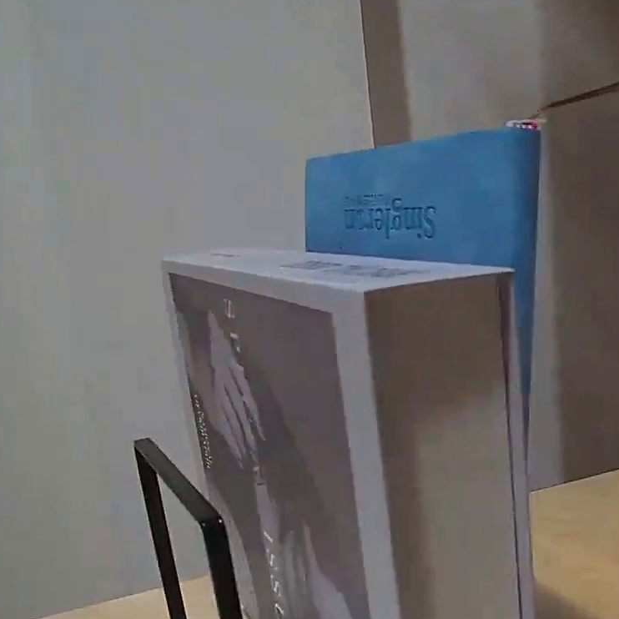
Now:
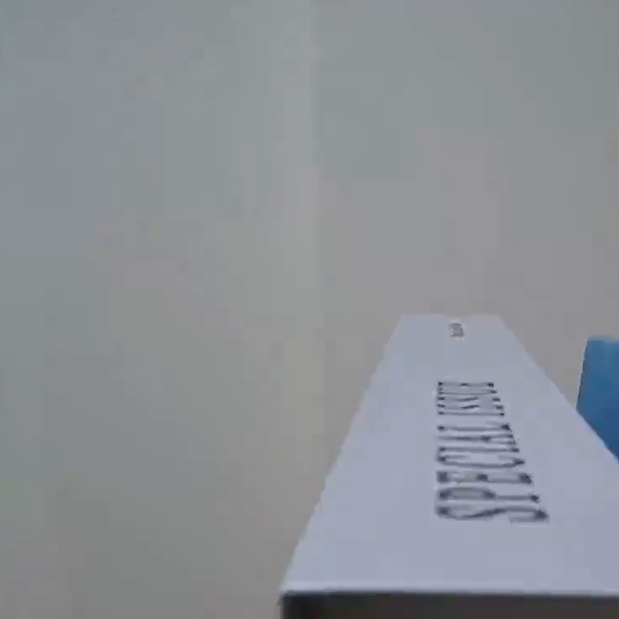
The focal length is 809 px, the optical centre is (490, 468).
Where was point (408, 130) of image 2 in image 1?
[118, 20]
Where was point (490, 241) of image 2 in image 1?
[215, 123]
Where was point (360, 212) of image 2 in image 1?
[80, 106]
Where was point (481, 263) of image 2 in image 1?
[209, 145]
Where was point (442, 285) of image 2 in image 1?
[173, 171]
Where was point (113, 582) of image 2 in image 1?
out of view
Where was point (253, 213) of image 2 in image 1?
out of view
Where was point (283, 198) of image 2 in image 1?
out of view
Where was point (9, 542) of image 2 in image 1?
out of view
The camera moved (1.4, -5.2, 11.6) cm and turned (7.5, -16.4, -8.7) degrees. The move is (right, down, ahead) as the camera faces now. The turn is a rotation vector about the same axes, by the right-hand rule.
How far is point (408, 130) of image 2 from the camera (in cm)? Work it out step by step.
Match in image 1: (118, 20)
Lens distortion: too large to triangulate
Depth by eye ≈ 115.1 cm
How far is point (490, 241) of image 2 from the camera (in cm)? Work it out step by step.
Match in image 1: (215, 123)
Lens distortion: too large to triangulate
Depth by eye ≈ 120.1 cm
